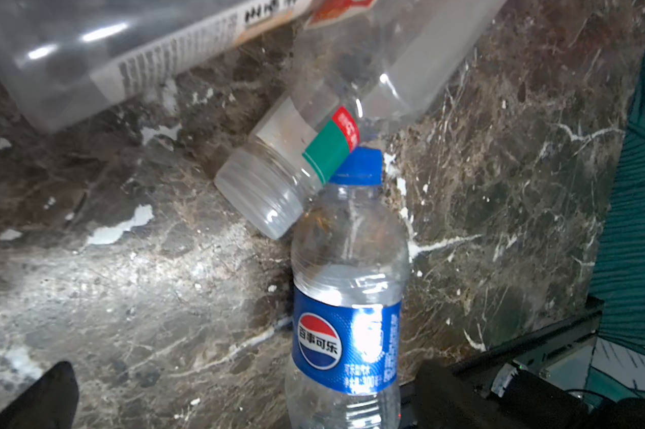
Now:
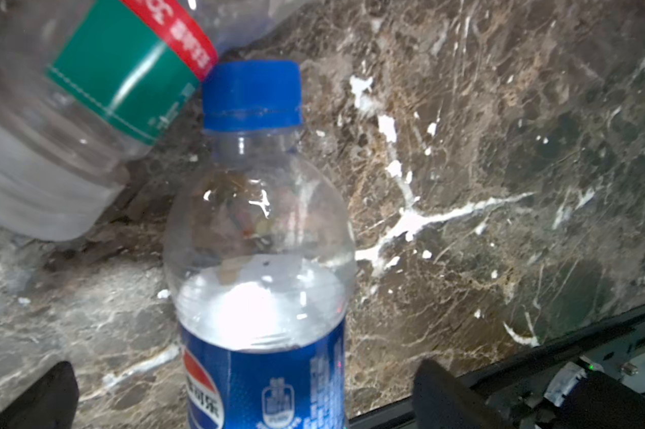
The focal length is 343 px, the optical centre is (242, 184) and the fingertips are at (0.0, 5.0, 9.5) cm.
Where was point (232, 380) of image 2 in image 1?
[349, 328]
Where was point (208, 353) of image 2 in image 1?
[334, 312]
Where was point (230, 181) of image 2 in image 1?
[341, 212]
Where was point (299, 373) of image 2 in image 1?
[383, 325]
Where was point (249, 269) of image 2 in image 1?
[354, 262]
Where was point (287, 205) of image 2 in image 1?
[372, 227]
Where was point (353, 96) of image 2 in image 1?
[384, 165]
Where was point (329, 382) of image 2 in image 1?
[394, 334]
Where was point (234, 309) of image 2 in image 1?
[345, 285]
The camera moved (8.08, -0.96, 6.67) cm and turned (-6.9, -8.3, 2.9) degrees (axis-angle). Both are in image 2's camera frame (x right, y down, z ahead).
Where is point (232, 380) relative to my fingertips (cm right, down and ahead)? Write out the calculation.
Match in image 1: (349, 328)
Lens distortion: small
Without the rotation = (349, 328) rotated by (6.9, 8.3, -2.9) degrees = (407, 281)
Disparity in x = 407 − 232 = 175 px
Pixels from centre = 407 − 242 = 165 px
Depth = (focal length × move right − pixels from centre × move ahead) ÷ disparity = (343 × 8.08 − 165 × 6.67) ÷ 175 = (2771.44 − 1100.55) ÷ 175 = 1670.89 ÷ 175 = 9.5 cm
Right of the camera ≈ -0.3 cm
Down from the camera ≈ 5.1 cm
Offset = (right, down, depth) − fingertips = (-0.3, 5.1, 9.5) − (0.0, 5.0, 9.5) = (-0.3, 0.1, 0.0) cm
Would closing now pinch that exact spot? yes
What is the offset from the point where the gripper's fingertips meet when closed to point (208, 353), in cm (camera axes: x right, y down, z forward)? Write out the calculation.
Match in image 1: (334, 312)
Lens distortion: small
Without the rotation = (334, 312) rotated by (6.9, 8.3, -2.9) degrees = (391, 266)
Disparity in x = 391 − 208 = 183 px
Pixels from centre = 391 − 242 = 149 px
Depth = (focal length × move right − pixels from centre × move ahead) ÷ disparity = (343 × 8.08 − 149 × 6.67) ÷ 183 = (2771.44 − 993.83) ÷ 183 = 1777.61 ÷ 183 = 9.7 cm
Right of the camera ≈ -1.0 cm
Down from the camera ≈ 4.5 cm
Offset = (right, down, depth) − fingertips = (-1.0, 4.5, 9.7) − (0.0, 5.0, 9.5) = (-1.0, -0.5, 0.2) cm
Would closing now pinch that exact spot? yes
